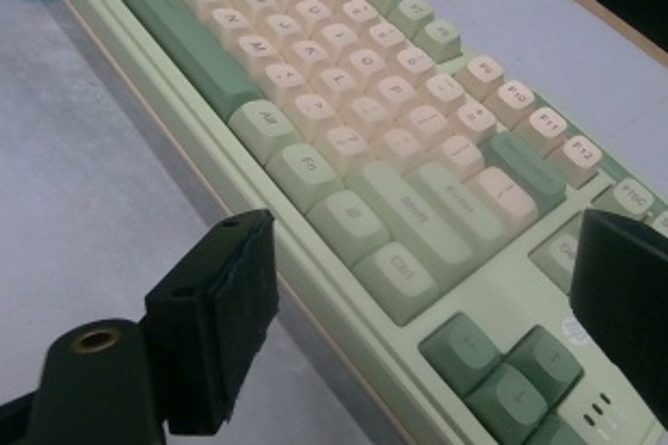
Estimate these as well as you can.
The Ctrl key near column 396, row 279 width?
2.2 cm
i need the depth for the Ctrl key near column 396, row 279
13.9 cm
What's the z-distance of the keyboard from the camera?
17.4 cm
